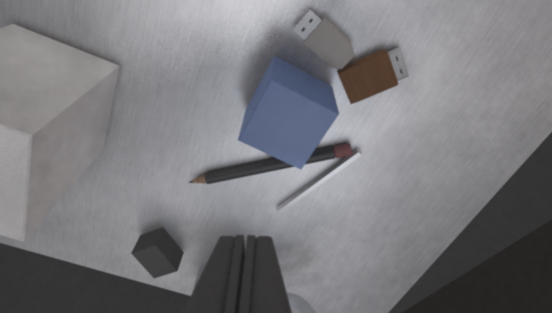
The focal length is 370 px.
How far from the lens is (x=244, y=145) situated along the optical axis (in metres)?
0.251

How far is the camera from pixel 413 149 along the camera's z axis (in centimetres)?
24.8

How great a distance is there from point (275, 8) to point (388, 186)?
0.473 feet

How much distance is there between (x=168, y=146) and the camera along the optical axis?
25.4 cm

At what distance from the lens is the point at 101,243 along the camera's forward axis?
1.002 ft

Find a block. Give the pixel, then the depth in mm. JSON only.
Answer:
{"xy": [157, 253], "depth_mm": 280}

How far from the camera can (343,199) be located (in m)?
0.272

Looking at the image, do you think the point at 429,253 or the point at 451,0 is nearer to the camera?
the point at 451,0

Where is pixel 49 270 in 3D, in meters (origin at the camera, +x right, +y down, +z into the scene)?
(-0.199, 0.100, 0.326)

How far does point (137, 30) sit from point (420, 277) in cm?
28.6

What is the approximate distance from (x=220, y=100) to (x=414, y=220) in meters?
0.170

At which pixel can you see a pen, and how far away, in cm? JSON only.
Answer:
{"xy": [271, 165], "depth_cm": 25.0}

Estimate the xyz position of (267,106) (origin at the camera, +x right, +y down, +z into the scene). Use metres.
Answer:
(-0.005, -0.026, 0.192)

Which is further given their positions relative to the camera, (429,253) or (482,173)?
(429,253)

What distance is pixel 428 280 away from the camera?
31.5 cm

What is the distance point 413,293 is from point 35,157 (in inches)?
11.94

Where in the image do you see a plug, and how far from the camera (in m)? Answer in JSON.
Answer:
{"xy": [324, 40], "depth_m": 0.206}

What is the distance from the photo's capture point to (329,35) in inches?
8.04

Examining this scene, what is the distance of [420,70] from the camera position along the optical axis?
0.721 feet

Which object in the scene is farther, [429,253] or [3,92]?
[429,253]

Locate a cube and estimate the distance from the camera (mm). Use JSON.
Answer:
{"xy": [288, 113], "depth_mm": 194}
